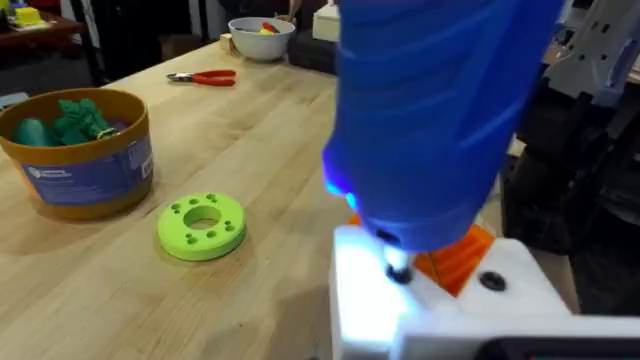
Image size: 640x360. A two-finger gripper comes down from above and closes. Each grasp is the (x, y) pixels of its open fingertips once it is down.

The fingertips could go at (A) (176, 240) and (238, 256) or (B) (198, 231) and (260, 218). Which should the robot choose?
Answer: B

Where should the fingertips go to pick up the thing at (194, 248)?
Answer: [[197, 227], [228, 267]]

